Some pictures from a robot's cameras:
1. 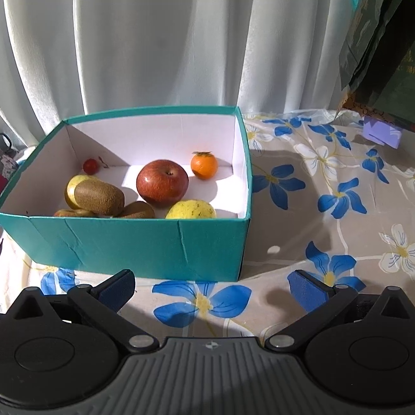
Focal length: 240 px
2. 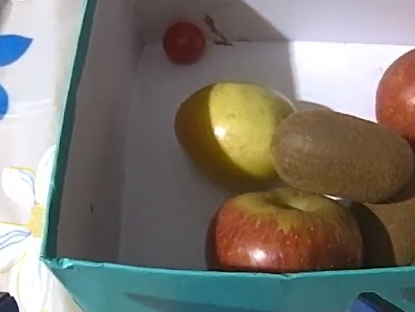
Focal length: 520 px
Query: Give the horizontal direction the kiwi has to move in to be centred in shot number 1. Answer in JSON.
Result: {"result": "right"}
